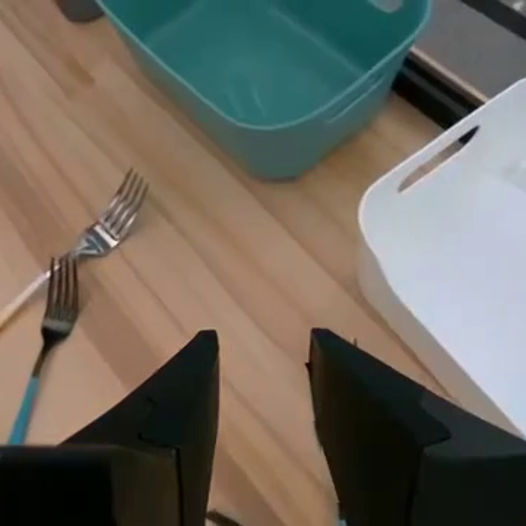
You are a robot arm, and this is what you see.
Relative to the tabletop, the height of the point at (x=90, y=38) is 0 centimeters.
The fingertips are 18 centimeters off the tabletop.
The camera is 29 centimeters above the tabletop.
